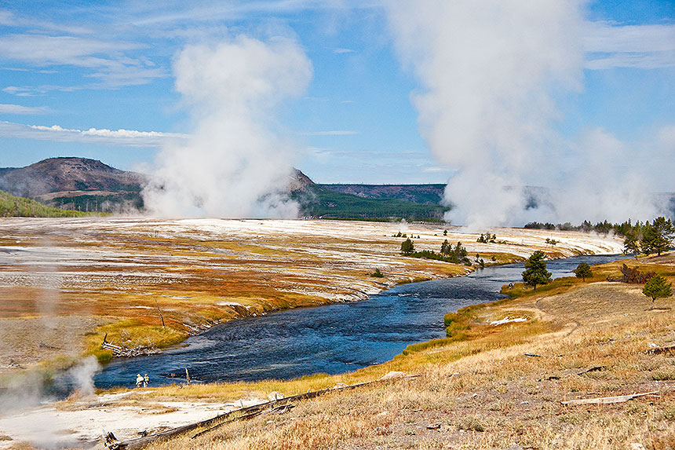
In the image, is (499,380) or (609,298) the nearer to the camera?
(499,380)

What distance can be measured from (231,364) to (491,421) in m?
32.5

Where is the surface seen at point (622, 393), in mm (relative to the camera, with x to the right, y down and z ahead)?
(10316, 6118, 19422)

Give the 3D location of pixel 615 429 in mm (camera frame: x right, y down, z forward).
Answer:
(7674, 5628, 14773)

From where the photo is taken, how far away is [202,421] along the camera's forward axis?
2498cm

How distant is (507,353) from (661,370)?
50.1 ft

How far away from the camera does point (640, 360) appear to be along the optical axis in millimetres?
24406

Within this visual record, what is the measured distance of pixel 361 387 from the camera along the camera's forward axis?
29281 mm

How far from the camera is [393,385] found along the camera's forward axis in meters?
28.0

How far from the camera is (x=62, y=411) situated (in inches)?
1184

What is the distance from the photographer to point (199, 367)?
45.9 metres

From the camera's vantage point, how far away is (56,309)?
2393 inches

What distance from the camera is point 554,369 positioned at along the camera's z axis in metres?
26.5

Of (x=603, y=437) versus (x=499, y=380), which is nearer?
(x=603, y=437)

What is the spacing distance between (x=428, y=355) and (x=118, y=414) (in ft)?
79.4

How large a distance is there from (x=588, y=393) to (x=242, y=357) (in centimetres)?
3492

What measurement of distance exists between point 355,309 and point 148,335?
3185 cm

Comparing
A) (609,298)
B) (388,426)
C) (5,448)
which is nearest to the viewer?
(388,426)

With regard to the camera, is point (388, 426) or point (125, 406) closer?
point (388, 426)

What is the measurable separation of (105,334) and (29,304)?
15.5m

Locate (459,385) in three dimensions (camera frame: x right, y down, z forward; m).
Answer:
(5.83, 7.65, 25.58)

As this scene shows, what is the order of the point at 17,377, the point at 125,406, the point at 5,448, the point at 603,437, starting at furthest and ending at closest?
the point at 17,377, the point at 125,406, the point at 5,448, the point at 603,437

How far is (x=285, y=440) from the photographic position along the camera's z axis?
18.3 meters
